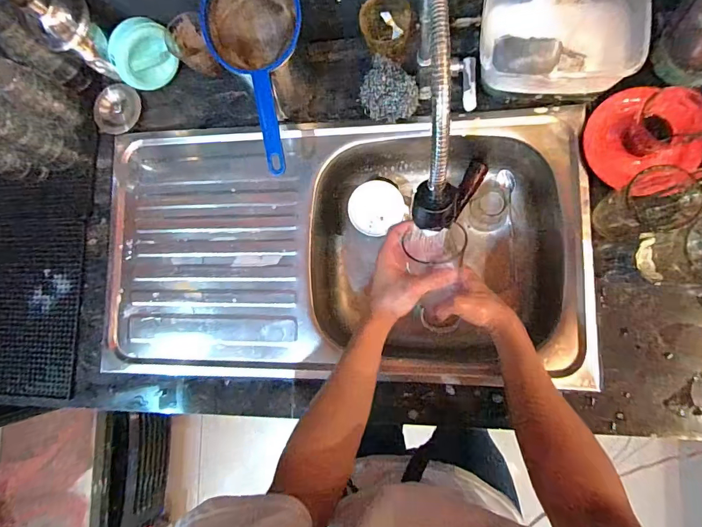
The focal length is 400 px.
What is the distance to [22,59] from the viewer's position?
2.000 feet

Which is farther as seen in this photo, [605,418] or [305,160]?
[305,160]

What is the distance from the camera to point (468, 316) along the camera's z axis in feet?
1.740

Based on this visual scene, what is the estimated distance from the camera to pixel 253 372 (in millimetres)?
627

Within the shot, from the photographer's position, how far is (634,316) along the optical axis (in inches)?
21.67

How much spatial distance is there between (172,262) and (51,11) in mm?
373

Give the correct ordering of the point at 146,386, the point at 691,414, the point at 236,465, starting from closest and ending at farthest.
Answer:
the point at 691,414 < the point at 146,386 < the point at 236,465

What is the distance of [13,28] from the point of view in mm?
589

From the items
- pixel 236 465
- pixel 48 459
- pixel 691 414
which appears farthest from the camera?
pixel 236 465

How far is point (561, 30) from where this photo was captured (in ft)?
1.860

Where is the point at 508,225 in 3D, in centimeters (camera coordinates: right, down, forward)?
(27.2, -6.6, 70.0)

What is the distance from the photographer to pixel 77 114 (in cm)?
68.4

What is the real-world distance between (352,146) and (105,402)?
575mm

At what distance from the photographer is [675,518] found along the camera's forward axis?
49.62 inches

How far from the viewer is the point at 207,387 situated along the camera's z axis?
2.089 ft

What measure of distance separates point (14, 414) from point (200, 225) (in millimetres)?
821

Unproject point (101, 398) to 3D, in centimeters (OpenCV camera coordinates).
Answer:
(-40.5, 21.9, 65.3)

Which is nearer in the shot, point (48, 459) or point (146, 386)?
point (146, 386)

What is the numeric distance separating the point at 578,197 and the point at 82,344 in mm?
808

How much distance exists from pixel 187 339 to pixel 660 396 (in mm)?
679

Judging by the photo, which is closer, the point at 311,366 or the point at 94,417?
the point at 311,366

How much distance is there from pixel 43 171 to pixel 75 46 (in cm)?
23.6

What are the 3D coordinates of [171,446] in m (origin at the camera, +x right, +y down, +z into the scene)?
(-0.663, 0.675, 1.484)
